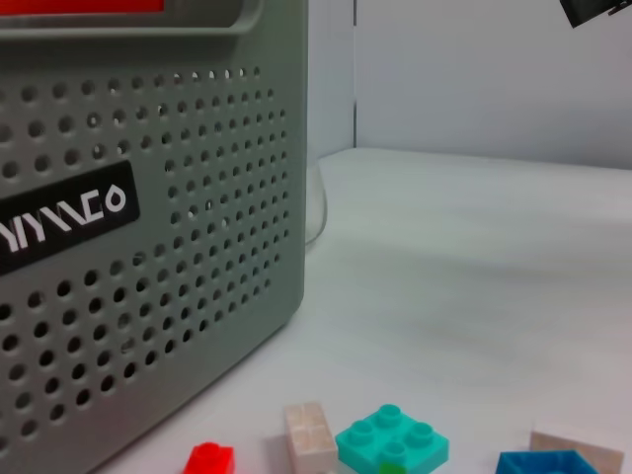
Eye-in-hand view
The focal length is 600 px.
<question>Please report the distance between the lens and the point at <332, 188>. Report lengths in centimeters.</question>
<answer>63.7cm, roughly.</answer>
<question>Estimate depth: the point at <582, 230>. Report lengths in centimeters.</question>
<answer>48.7cm from the camera.</answer>
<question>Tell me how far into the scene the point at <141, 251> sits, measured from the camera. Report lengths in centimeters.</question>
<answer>Its depth is about 22.0cm.</answer>
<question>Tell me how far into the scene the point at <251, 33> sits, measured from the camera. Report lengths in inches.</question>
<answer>That's 10.0in.</answer>
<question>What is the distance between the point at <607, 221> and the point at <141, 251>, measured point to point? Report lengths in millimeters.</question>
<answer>421mm</answer>
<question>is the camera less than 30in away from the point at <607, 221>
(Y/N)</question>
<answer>Y</answer>
